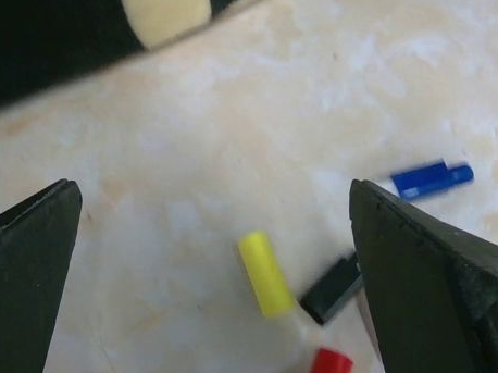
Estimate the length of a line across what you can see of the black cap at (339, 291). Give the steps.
True size ≈ 1.3 cm
Opposite edges: (323, 275), (349, 301)
Size in the image = √((349 - 323)² + (301 - 275)²) = 37 px
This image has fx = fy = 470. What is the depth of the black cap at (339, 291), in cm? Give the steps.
Distance from the camera = focal length × true size / size in the image = 470 × 1.3 / 37 = 16.5 cm
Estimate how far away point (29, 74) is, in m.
0.21
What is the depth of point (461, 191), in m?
0.20
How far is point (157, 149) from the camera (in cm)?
21.1
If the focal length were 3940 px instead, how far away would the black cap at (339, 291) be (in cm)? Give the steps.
Distance from the camera = focal length × true size / size in the image = 3940 × 1.3 / 37 = 138.4 cm
